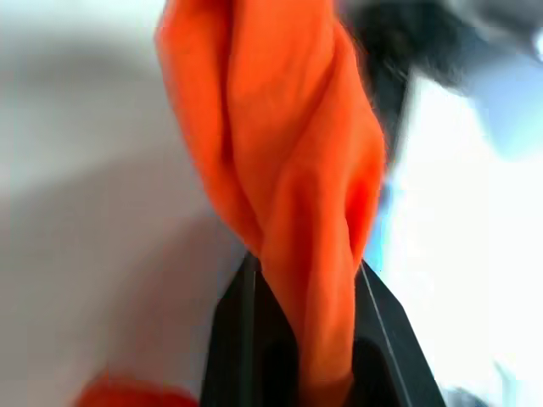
<question>How far is the point at (282, 342) from me, looking through this camera in centimeters? Answer in JSON.</question>
<answer>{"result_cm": 5.6}</answer>
<question>Guess how far the point at (347, 309) is from the lens. Measure in centimeters. Answer in JSON.</question>
<answer>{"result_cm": 5.8}</answer>
<question>depth of the point at (366, 189)
Measure in centimeters. Answer in JSON.</question>
<answer>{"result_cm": 6.6}</answer>
<question>What's the range from the camera to the point at (246, 124) in centimeters? Answer in JSON.</question>
<answer>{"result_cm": 6.1}</answer>
<question>Depth reading at the point at (267, 231) in centimeters? Answer in JSON.</question>
<answer>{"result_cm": 6.0}</answer>
